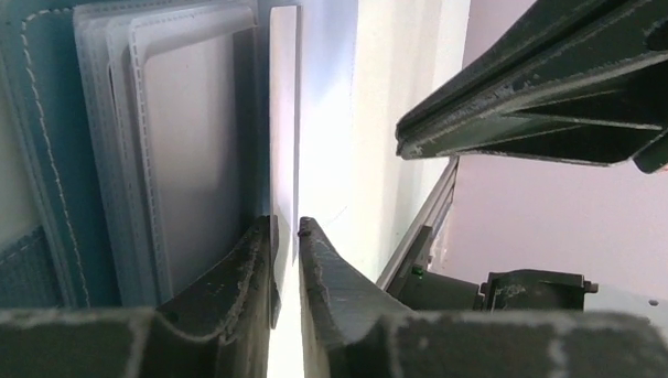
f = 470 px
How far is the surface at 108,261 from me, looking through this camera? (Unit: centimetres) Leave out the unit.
9.7

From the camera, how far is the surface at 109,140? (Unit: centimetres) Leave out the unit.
8.5

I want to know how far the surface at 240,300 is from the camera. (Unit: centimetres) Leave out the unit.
8.3

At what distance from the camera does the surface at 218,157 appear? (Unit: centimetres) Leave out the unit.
11.6

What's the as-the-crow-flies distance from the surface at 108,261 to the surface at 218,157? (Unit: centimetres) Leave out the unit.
3.6

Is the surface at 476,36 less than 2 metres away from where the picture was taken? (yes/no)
Yes.

